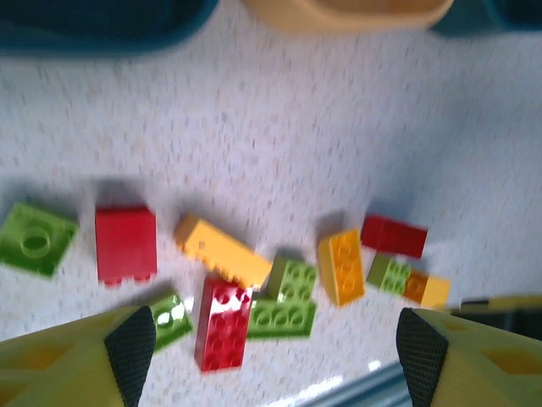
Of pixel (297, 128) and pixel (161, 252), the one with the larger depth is pixel (297, 128).
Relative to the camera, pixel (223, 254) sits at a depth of 214 mm.
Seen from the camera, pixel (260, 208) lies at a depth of 257 mm.
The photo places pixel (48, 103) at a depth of 185 mm.
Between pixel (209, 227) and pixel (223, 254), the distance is 21 mm.
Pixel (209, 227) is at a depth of 207 mm.
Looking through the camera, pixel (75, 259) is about 201 mm away.
